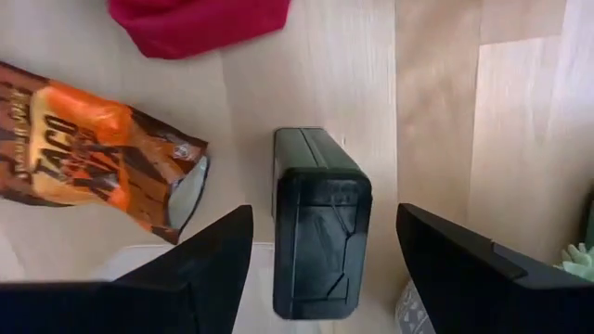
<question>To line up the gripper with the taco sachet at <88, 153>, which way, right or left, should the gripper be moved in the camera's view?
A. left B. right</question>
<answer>A. left</answer>
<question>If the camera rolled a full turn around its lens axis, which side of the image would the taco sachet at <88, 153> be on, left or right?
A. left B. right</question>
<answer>A. left</answer>
